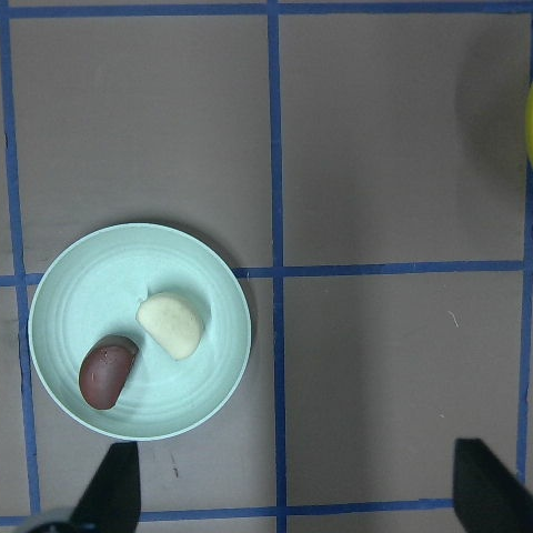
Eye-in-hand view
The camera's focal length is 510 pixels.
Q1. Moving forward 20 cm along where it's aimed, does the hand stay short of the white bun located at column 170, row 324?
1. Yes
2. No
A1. 1.

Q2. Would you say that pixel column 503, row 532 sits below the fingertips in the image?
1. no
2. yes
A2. 2.

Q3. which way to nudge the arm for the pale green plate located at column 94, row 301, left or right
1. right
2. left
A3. 2.

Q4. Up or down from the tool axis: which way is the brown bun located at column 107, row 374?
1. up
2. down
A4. 2.

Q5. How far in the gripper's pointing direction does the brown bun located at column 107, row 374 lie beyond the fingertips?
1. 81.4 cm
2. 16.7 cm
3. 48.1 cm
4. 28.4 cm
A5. 4.

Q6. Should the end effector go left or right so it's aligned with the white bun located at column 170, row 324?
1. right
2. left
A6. 2.

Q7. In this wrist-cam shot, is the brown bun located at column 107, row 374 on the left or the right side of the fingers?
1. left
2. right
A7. 1.

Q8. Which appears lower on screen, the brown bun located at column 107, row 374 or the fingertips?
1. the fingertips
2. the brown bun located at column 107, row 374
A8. 1.

